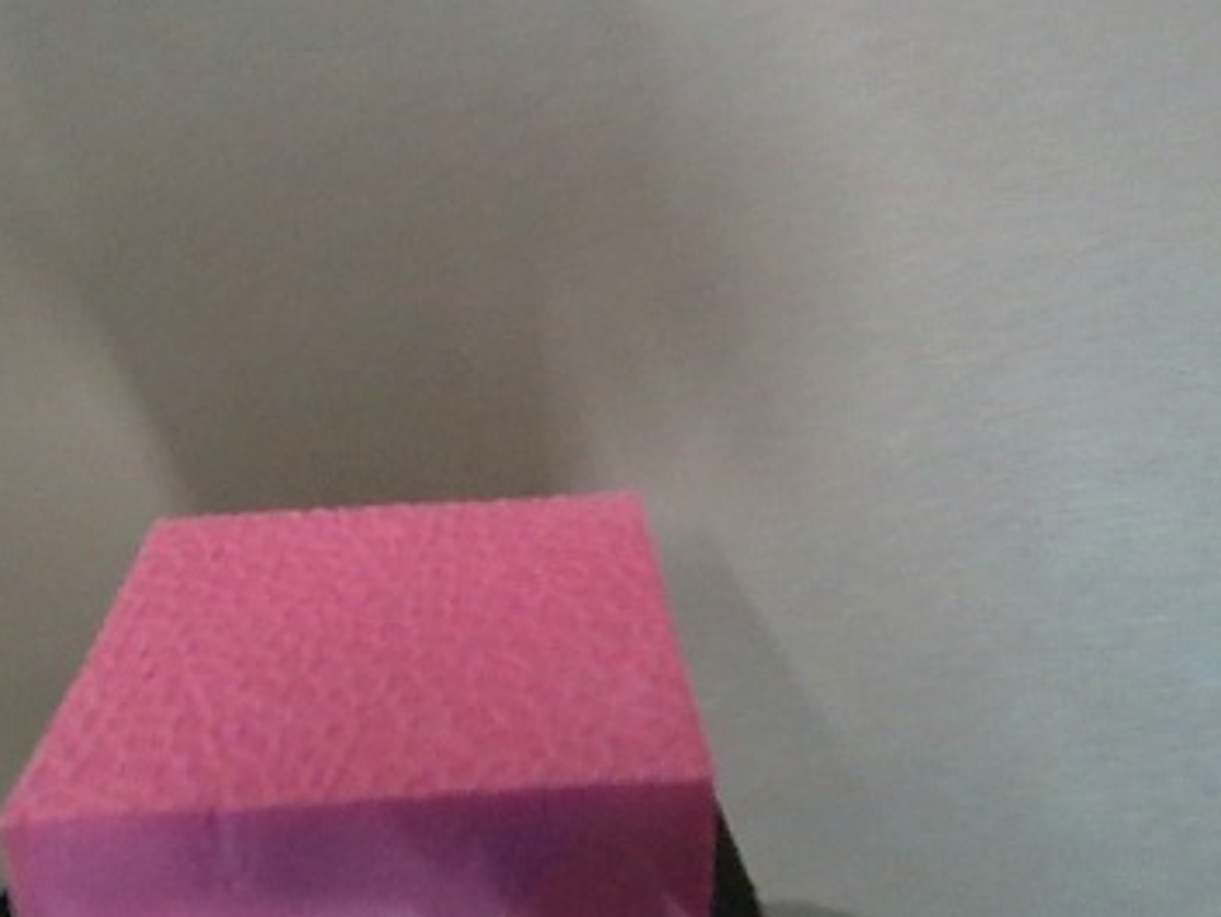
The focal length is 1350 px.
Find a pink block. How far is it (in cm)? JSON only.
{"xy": [357, 828], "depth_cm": 11.0}
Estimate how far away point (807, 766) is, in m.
0.213
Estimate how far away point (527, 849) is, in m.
0.111
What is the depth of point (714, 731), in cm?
21.5
